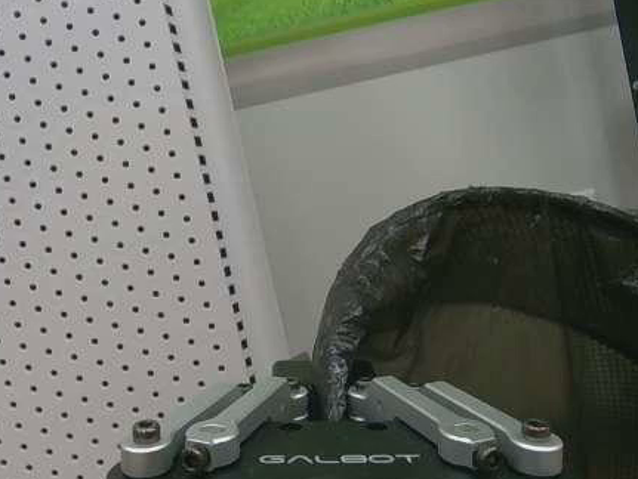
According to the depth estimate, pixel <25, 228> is 403 mm from the camera.
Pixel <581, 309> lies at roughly 274 mm from the camera.
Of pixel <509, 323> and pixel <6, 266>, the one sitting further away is pixel <6, 266>.
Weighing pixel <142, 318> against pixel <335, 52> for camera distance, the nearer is pixel <142, 318>.
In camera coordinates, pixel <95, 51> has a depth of 403 mm.
